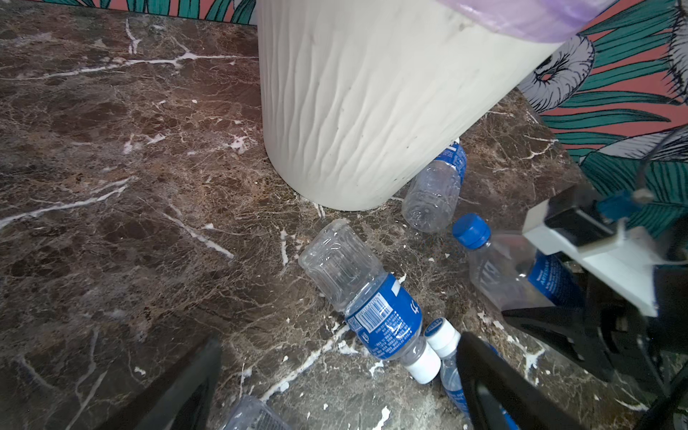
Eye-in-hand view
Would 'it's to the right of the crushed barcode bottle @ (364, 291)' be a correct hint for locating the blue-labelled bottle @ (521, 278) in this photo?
yes
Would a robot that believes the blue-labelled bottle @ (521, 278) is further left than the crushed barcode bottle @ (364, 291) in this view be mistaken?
yes
